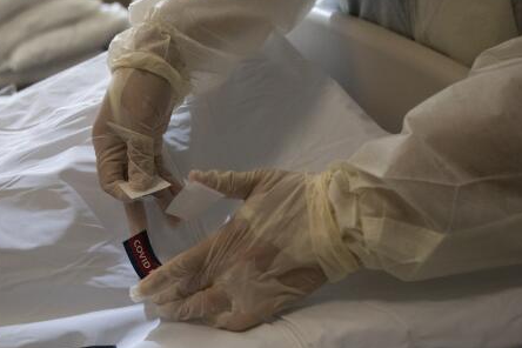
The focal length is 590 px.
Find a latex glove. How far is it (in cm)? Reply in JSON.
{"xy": [243, 254], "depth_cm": 48.8}
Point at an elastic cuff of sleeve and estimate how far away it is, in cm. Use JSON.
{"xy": [327, 231], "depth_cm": 46.6}
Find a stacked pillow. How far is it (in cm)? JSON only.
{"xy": [33, 15], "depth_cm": 128.6}
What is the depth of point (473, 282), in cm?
46.8
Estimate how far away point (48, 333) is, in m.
0.46
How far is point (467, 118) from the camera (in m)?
0.43
